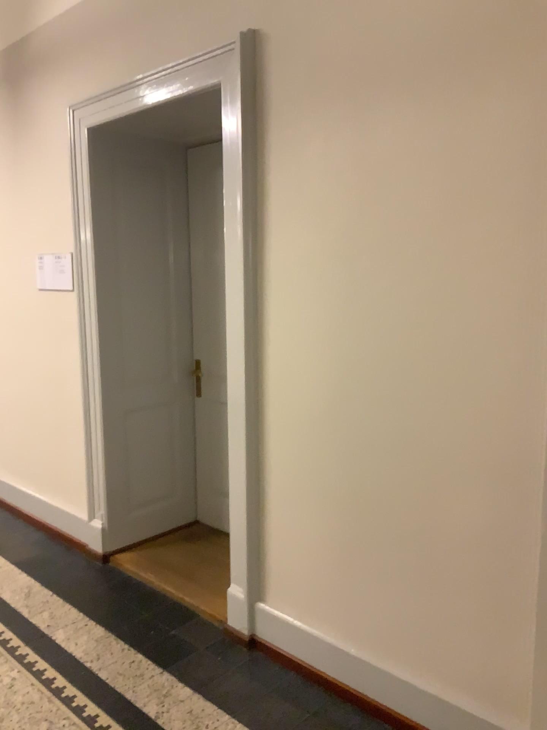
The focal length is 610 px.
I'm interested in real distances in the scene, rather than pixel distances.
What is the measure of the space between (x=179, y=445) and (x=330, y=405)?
67.2 inches

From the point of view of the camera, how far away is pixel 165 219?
3.54 meters

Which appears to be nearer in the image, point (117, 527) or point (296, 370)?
point (296, 370)

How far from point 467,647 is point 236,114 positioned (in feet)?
6.84

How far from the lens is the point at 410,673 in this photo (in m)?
2.13

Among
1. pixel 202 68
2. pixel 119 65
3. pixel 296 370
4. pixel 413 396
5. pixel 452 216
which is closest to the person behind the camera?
pixel 452 216

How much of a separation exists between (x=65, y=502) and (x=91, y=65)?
2515mm

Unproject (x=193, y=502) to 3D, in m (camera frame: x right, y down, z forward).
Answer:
(-0.50, 0.92, 3.87)

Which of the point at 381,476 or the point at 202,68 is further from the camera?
the point at 202,68

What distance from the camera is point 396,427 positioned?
6.88 feet

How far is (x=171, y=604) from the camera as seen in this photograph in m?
2.95

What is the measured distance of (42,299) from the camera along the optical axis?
381 cm

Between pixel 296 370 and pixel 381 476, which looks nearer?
pixel 381 476

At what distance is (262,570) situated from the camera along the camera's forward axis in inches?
103

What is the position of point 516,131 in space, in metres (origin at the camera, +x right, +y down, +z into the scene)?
(0.69, -0.64, 1.73)

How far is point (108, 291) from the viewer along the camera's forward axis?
3318mm

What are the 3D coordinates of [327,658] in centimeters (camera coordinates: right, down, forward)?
(21, 116, 234)

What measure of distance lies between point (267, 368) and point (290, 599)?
37.6 inches

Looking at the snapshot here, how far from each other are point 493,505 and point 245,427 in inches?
41.1

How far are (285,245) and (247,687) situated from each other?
5.59 feet

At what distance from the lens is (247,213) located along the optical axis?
7.96ft

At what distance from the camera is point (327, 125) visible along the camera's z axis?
218 centimetres

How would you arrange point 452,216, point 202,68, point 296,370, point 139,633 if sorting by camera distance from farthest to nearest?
point 139,633 → point 202,68 → point 296,370 → point 452,216
